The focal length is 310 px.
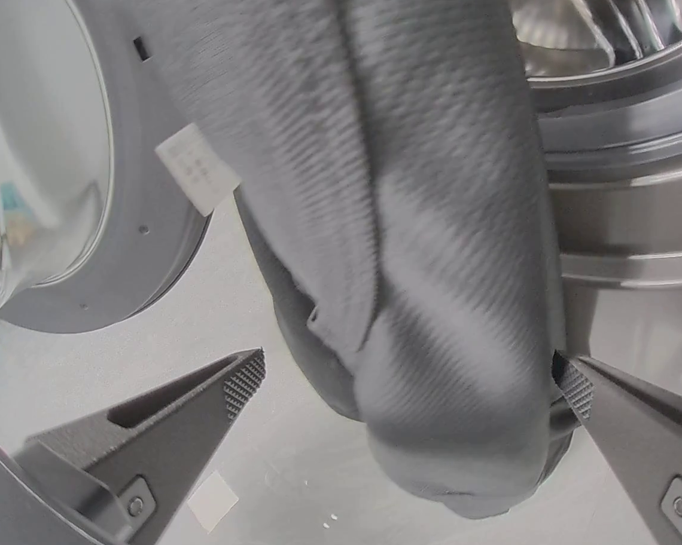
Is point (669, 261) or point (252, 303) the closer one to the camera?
point (669, 261)

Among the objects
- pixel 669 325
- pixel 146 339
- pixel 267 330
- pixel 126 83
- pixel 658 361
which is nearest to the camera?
pixel 669 325

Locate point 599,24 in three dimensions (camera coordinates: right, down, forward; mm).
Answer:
(286, -268, 195)

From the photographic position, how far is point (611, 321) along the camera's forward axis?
0.146m

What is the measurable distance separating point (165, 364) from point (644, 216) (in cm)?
76.2

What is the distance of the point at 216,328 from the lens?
64.6 cm

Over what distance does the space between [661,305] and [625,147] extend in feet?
0.313

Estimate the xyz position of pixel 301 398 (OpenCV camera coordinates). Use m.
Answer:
(-0.061, 0.187, 0.465)

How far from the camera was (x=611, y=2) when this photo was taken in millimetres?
165

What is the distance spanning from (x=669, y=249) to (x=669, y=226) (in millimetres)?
14

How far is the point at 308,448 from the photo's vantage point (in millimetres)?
407

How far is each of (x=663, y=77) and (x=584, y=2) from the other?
0.819ft

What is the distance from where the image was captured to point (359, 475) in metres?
0.358

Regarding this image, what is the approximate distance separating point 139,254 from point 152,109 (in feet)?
0.432

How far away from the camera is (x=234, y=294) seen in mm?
693

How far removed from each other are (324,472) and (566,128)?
435 mm

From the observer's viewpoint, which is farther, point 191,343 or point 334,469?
point 191,343

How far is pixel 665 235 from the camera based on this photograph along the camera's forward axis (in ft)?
0.300

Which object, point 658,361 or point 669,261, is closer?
point 669,261

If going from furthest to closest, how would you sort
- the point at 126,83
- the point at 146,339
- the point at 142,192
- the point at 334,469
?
the point at 146,339 → the point at 334,469 → the point at 142,192 → the point at 126,83

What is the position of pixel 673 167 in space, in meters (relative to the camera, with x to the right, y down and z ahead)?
(0.125, -0.033, 0.071)

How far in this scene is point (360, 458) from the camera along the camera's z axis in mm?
371

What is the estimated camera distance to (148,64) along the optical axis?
0.171 metres
